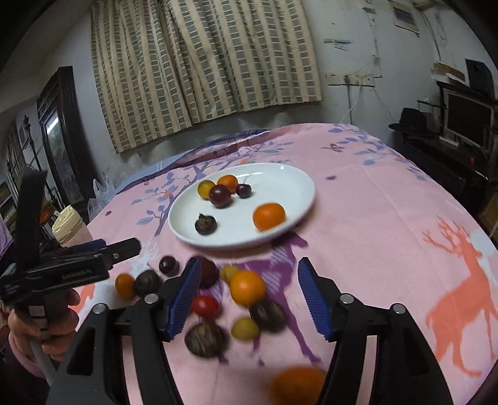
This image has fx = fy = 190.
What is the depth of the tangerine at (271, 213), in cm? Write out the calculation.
Actual size ≈ 4.4 cm
Endpoints: (253, 222), (283, 208)
Size in the image = √((283 - 253)² + (222 - 208)²) = 33 px
Distance from the camera = focal length × actual size / size in the image = 190 × 4.4 / 33 = 25.3 cm
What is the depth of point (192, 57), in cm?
75.3
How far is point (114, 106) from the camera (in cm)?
94.7
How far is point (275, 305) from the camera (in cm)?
15.9
